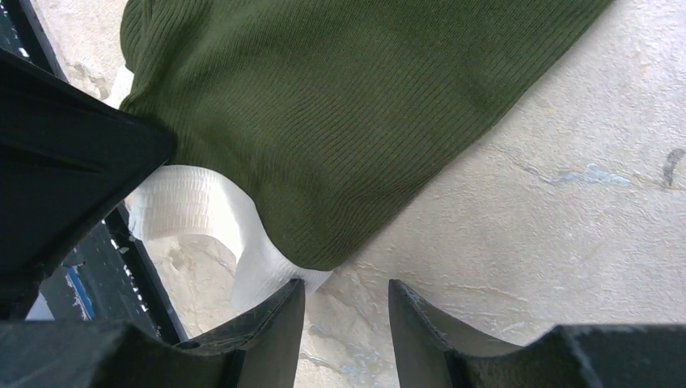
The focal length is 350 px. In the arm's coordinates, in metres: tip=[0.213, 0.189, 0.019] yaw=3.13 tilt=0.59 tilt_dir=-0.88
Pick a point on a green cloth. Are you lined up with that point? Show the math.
Green cloth: at (322, 97)
Where the gripper would land: (357, 268)
Offset right in the image ≈ -0.012 m
Offset up in the image ≈ 0.075 m
Image right, in the arm's axes = (cos(yaw), sin(yaw)) = (cos(3.13), sin(3.13)) = (-1.000, 0.012)
Image up, in the arm's axes = (-sin(yaw), cos(yaw)) = (-0.012, -1.000)
Move = offset right × image right + offset up × image up = -0.012 × (-1.000, 0.012) + 0.075 × (-0.012, -1.000) = (0.011, -0.075) m
New position = tip + move = (0.213, 0.189) + (0.011, -0.075) = (0.224, 0.114) m
Distance to move = √(0.011² + (-0.075)²) = 0.076 m
Lined up (within 0.02 m)? 0.076 ≥ 0.02, so no
